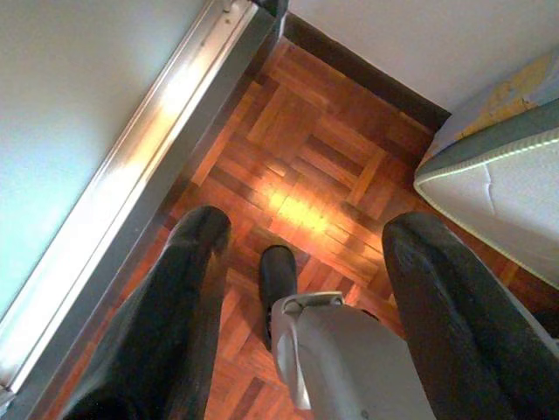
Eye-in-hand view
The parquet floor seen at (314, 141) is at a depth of 68.0 centimeters.
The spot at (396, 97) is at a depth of 67.8 centimeters.
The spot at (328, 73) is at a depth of 68.7 centimeters.
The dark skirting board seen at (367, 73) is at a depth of 67.1 centimeters.
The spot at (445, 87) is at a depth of 58.3 centimeters.
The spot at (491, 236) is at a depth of 65.6 centimeters.
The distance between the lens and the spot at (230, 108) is 62.4 centimeters.
